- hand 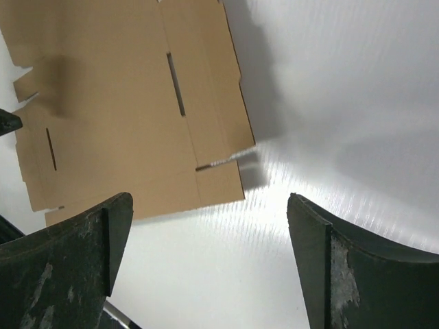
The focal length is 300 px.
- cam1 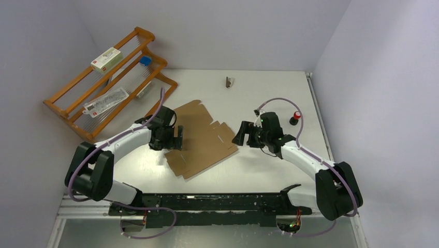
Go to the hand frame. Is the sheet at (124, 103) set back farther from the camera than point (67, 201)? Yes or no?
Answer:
no
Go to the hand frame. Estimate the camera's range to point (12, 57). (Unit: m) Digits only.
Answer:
0.349
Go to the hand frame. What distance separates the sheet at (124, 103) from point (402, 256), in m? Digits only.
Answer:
0.245
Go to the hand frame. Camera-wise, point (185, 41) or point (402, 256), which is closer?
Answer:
point (402, 256)
